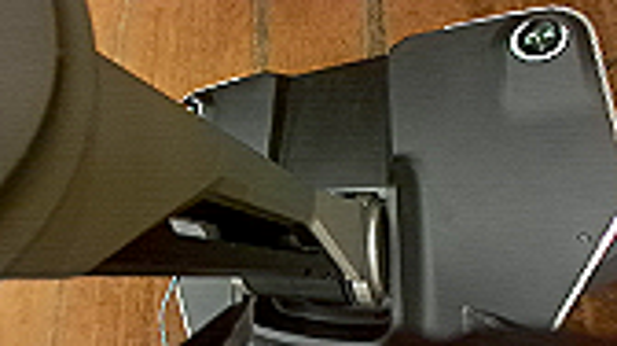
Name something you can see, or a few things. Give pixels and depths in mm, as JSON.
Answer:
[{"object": "broad olive-grey jointed bar", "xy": [159, 174], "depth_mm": 133}]

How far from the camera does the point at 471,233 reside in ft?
1.191

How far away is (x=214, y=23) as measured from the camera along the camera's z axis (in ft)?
3.415

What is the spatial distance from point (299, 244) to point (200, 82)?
2.850 feet

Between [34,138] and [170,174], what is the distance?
0.068m

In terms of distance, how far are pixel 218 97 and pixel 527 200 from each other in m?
0.498

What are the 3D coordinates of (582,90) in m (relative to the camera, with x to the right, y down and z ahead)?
(0.301, -0.091, 0.364)

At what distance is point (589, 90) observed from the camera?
36.1cm

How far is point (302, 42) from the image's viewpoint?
2.897ft

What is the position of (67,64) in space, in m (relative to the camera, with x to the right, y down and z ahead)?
(-0.056, -0.025, 0.077)

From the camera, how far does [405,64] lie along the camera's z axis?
455mm

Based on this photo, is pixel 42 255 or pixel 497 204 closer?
pixel 42 255

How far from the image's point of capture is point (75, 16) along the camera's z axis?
83mm

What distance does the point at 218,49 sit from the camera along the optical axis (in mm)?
1012

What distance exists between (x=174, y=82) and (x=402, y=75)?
2.779 feet

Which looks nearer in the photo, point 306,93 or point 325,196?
point 325,196

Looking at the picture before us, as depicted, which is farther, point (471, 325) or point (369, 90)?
point (369, 90)

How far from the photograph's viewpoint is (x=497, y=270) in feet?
1.132
